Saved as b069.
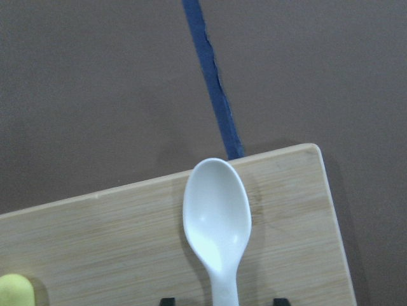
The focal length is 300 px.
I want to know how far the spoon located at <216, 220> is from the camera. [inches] Around 5.7 in.
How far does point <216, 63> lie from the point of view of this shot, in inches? Depth: 6.7 in.
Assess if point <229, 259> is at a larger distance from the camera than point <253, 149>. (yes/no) No.
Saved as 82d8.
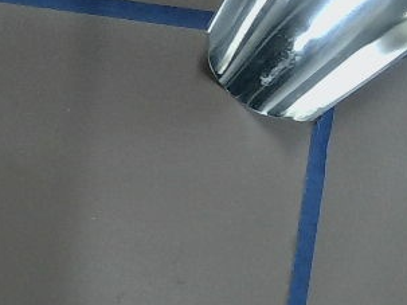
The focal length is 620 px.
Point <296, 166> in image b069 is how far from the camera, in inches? Its depth is about 6.1 in.
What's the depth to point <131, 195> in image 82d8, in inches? 12.9 in, roughly.
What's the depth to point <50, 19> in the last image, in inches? The camera is 12.4 in from point <50, 19> in the last image.
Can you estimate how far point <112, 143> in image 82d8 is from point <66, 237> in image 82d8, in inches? About 2.2 in, straight-line.
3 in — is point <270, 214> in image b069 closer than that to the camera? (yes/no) No.
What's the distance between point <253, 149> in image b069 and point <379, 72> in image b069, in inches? Straight line: 3.4 in.
